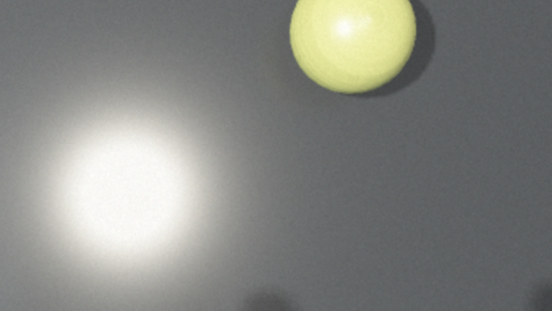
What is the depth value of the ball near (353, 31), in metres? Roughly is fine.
0.28 metres from the camera.
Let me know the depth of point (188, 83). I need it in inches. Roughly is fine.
Its depth is about 12 inches.
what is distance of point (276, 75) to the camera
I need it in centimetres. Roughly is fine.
Approximately 31 centimetres.
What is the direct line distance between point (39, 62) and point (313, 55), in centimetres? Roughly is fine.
Best guess: 9 centimetres.
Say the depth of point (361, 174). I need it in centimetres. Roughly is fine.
I'd estimate 32 centimetres.
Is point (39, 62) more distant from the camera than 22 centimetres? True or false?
true
